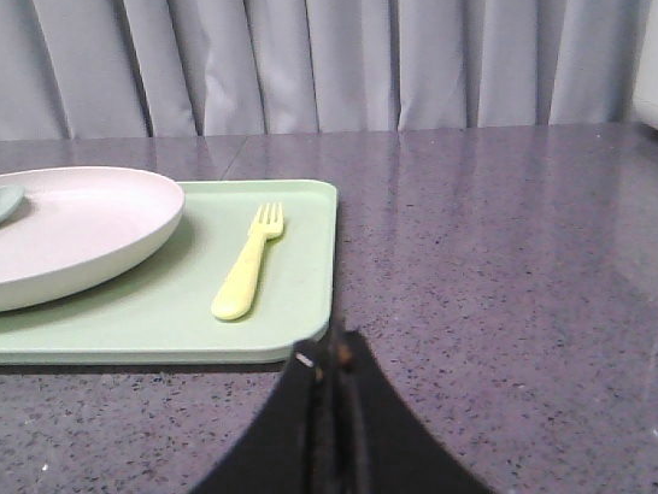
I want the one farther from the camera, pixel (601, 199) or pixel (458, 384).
pixel (601, 199)

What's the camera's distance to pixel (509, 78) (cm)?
71.5

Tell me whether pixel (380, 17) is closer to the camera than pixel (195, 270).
No

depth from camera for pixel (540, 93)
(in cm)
73.4

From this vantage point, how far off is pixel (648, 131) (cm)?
69.1

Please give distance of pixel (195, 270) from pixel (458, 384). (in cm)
19.2

